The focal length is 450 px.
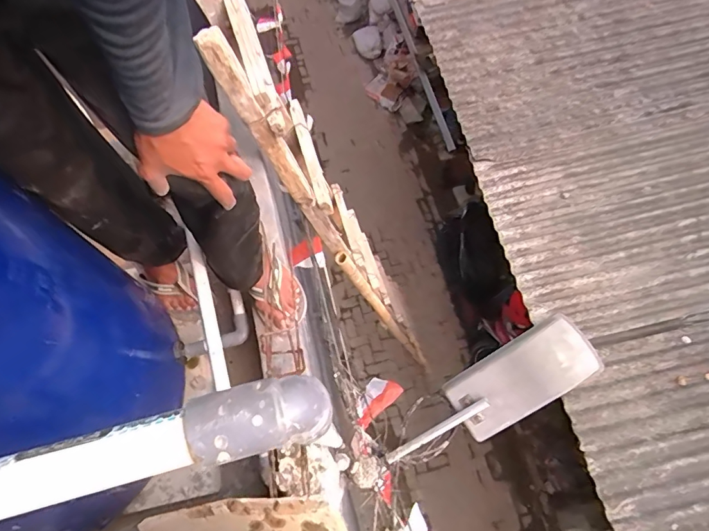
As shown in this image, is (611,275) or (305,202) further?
(611,275)

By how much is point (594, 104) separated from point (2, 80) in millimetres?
2322

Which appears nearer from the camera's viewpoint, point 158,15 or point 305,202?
point 158,15

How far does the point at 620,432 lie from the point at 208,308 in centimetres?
156.9

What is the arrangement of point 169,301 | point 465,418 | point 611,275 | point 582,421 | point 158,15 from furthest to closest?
point 611,275
point 582,421
point 169,301
point 465,418
point 158,15

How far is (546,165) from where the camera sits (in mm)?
2088

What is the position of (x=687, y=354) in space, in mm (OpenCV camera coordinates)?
(1280, 344, 1713)

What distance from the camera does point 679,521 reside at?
151.5 centimetres

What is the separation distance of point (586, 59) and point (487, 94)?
659mm

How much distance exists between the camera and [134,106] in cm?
45.4

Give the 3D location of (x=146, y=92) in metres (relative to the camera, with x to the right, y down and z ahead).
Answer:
(-0.204, -0.170, 0.438)

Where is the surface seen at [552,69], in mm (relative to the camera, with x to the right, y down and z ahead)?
(949, -939, 2132)

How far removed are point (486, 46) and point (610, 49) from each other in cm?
63.3

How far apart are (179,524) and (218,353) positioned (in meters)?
0.273

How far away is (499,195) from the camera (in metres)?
2.064

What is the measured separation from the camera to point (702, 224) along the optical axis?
6.063 feet

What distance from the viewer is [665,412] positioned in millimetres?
1638

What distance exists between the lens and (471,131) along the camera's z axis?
84.04 inches

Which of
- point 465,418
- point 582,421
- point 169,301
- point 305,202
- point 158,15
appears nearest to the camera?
point 158,15

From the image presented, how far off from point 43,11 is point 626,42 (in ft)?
8.268

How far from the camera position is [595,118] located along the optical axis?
212.2 centimetres

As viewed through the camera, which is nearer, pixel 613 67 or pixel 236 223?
pixel 236 223

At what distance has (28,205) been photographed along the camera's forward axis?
2.083 feet
